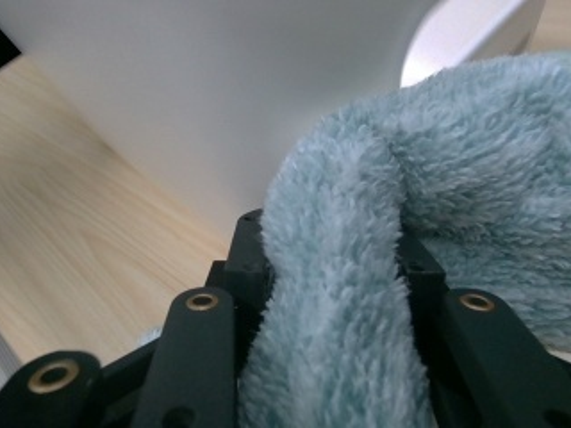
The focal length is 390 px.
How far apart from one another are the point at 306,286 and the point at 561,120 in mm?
61

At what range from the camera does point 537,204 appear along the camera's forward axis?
0.080 metres

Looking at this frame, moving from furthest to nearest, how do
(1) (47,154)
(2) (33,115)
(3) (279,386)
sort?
(2) (33,115)
(1) (47,154)
(3) (279,386)

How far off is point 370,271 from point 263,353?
0.93 inches

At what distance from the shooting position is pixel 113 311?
7.90 inches

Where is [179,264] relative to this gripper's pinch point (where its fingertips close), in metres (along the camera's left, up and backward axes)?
(0.065, -0.021, -0.097)

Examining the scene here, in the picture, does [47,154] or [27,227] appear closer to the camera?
[27,227]

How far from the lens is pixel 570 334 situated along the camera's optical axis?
0.285 ft

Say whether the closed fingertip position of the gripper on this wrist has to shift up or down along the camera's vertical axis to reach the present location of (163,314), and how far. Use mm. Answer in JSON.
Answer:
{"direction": "down", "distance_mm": 44}

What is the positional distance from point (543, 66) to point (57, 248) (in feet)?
0.833

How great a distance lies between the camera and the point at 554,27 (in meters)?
0.251

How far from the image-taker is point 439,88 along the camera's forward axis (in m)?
0.084

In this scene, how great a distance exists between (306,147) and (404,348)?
0.144ft

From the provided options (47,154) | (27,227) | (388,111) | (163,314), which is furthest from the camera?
(47,154)

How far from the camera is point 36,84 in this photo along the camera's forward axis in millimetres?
375

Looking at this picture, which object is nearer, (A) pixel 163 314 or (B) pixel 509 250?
(B) pixel 509 250

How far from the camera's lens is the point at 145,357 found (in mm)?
68

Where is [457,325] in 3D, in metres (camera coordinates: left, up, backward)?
(-0.029, -0.019, -0.065)

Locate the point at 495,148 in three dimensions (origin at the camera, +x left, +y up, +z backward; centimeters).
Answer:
(-4.2, 1.3, -7.8)

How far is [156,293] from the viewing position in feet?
0.661

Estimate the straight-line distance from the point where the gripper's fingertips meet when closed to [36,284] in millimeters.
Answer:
192

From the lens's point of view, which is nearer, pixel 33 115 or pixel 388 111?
pixel 388 111

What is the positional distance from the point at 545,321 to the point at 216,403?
0.077 metres

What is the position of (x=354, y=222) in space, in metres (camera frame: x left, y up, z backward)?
(-0.013, -0.002, -0.074)

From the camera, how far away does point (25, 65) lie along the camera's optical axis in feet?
1.343

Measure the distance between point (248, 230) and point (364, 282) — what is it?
3.4cm

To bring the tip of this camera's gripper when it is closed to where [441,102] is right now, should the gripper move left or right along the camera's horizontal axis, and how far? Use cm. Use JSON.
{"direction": "right", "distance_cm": 2.5}
